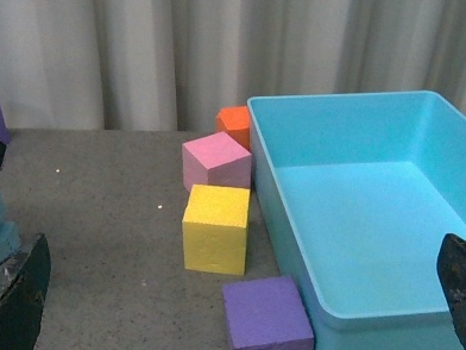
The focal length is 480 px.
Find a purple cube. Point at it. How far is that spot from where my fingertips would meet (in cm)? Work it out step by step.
Where the fingertips would meet: at (232, 246), depth ≈ 10.0 cm
Purple cube: at (270, 333), depth ≈ 33.7 cm
Ahead = object depth − fingertip depth = 33.7 − 10.0 = 23.7 cm
Right of the fingertips ≈ 4.6 cm
Down from the fingertips ≈ 11.6 cm
Total distance = √(ahead² + right² + down²) = √(23.7² + 4.6² + 11.6²) = 26.8 cm
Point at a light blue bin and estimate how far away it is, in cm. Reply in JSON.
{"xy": [365, 176], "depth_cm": 60.2}
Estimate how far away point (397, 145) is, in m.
0.621
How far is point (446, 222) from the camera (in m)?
0.525
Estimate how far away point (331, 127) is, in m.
0.605
